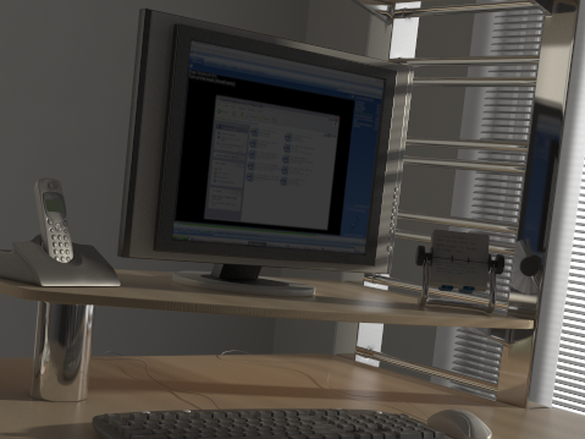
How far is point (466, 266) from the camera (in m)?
1.863
